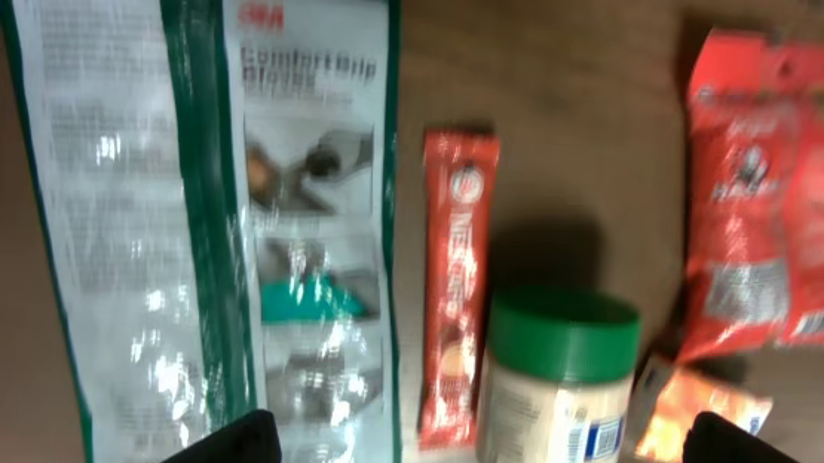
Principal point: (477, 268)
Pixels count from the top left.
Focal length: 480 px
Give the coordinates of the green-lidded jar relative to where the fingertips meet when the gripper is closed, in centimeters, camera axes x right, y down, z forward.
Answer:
3.3, -0.9, 8.8
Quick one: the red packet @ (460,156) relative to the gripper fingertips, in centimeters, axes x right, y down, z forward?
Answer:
-0.7, -8.2, 11.7
